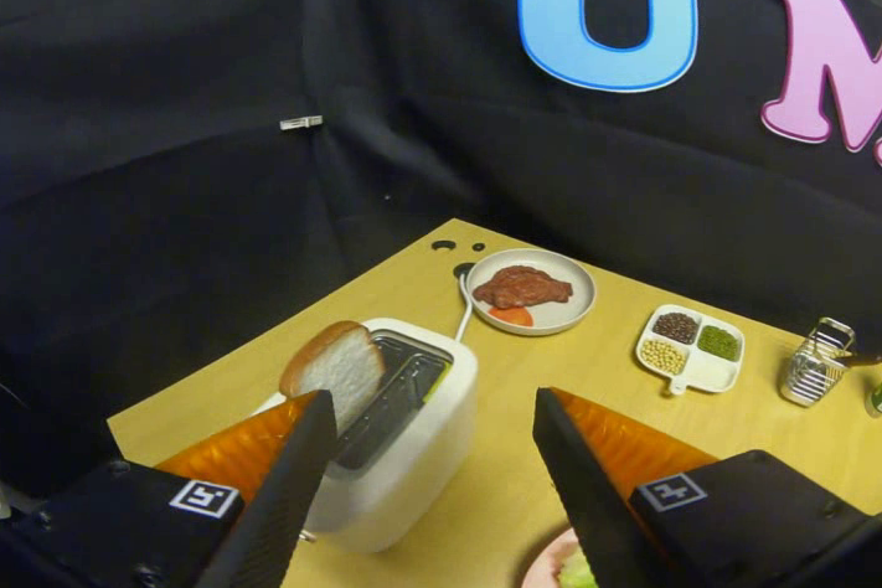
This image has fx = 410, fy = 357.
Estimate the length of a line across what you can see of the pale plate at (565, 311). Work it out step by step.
Real size ≈ 21.1 cm
Opposite edges: (463, 285), (594, 300)
Size in pixels = sqrt((594 - 463)^2 + (300 - 285)^2) = 132 px
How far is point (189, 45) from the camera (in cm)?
56.5
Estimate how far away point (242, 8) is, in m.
0.61
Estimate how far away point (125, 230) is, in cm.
59.0
